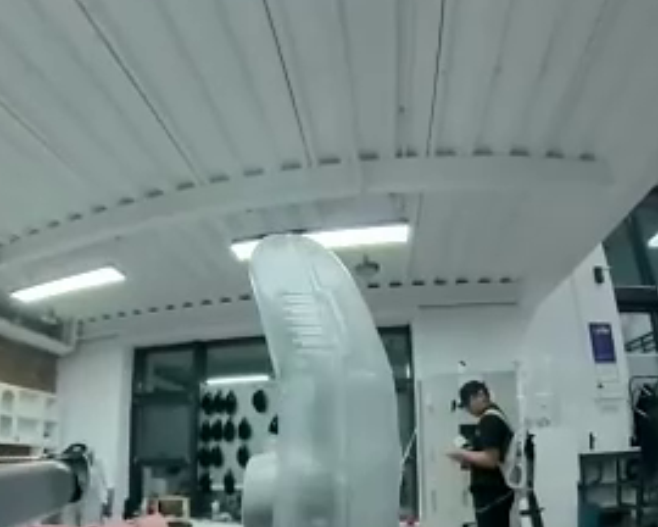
Input: Give me the depth of the surface at column 610, row 311. Roughly is fine.
Output: 12 ft.
Input: Does the surface at column 254, row 340 lie farther from the camera than the surface at column 213, row 186?
Output: Yes.
Input: Depth-wise, how much farther is the surface at column 464, row 352 than the surface at column 610, row 220? Roughly is fine.
Output: 4 ft.
Input: In this image, is the surface at column 371, row 181 over 4 ft away from the camera?
Output: Yes.
